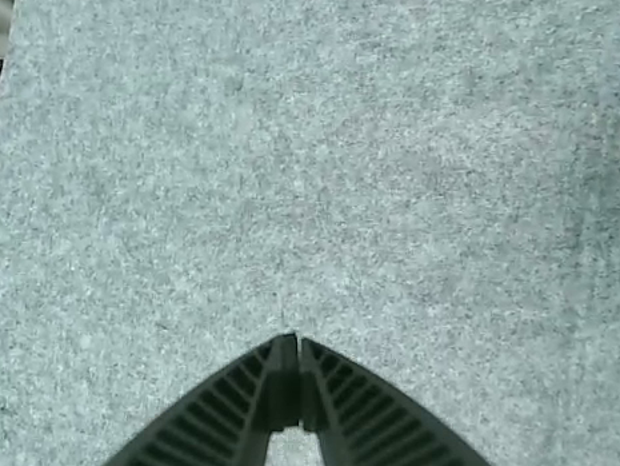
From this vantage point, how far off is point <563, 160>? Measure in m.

That's 0.261 m.

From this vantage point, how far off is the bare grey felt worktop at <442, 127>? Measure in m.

That's 0.276 m.

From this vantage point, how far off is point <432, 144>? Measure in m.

That's 0.278 m.

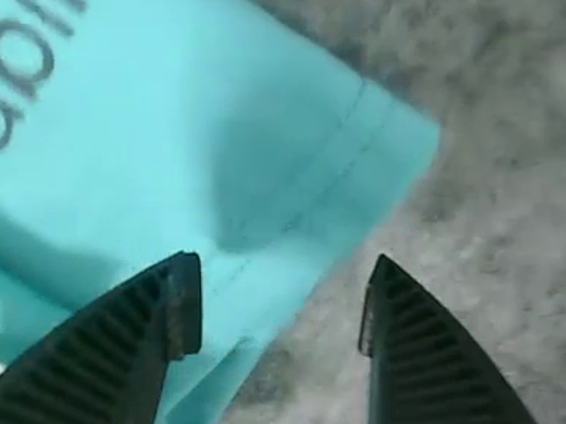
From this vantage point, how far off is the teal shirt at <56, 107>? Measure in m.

That's 0.134 m.

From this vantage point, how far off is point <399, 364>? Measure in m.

That's 0.101 m.

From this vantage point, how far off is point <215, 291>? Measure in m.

That's 0.157 m.

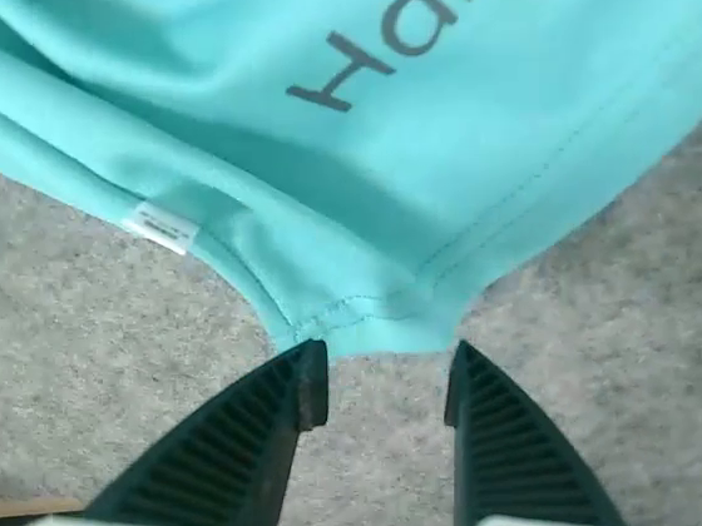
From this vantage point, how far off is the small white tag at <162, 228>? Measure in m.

That's 0.161 m.

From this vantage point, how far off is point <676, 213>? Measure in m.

That's 0.155 m.

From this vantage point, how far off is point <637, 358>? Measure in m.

That's 0.181 m.

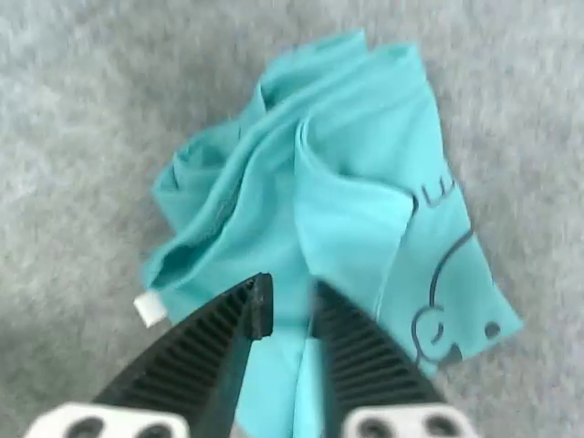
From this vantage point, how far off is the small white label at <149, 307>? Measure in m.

That's 0.221 m.

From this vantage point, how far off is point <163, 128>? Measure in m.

That's 0.210 m.

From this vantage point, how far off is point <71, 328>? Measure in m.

That's 0.221 m.

